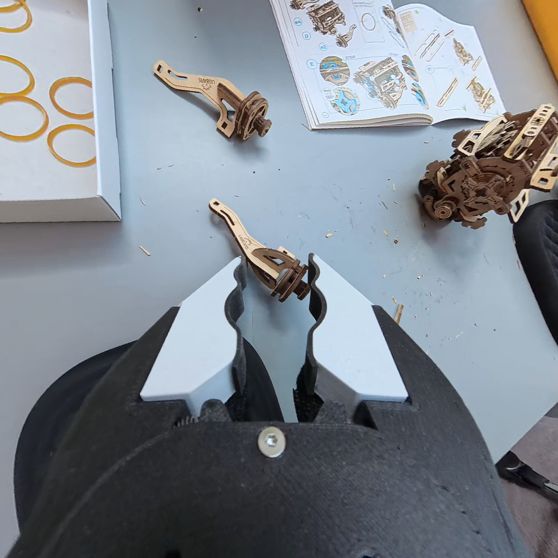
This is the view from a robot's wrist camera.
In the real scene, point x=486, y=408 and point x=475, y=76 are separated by 15.4 inches, point to point.
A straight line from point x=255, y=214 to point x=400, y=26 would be 11.7 inches long.
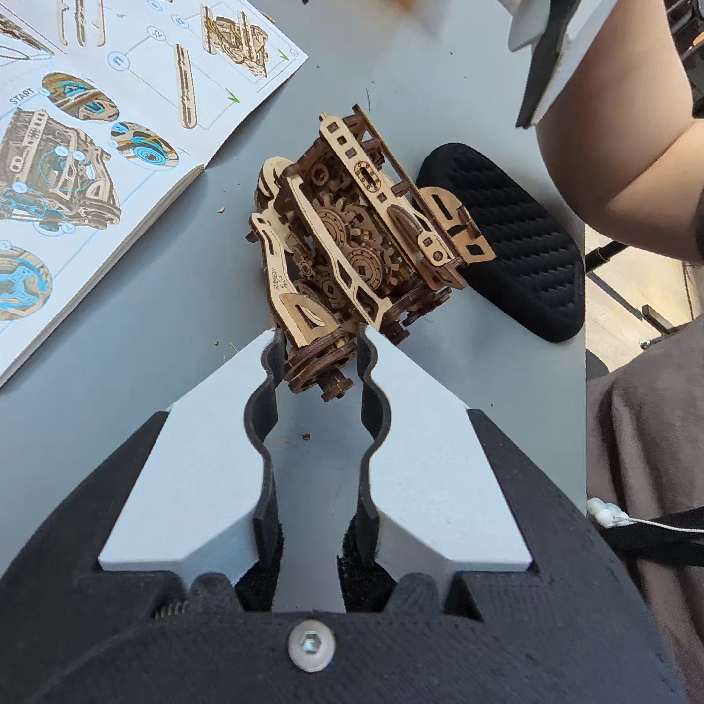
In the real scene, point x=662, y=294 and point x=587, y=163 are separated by 111.1 inches, point to point.
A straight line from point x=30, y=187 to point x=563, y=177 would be 16.1 inches long.
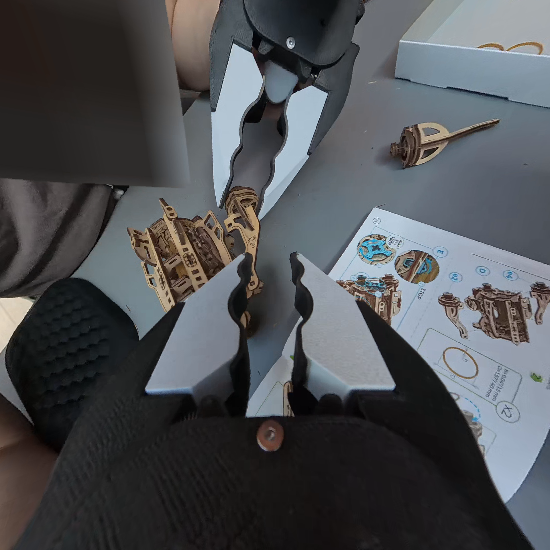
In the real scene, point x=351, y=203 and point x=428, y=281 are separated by 3.8 inches, point to point.
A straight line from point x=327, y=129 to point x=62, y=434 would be 13.5 inches long.
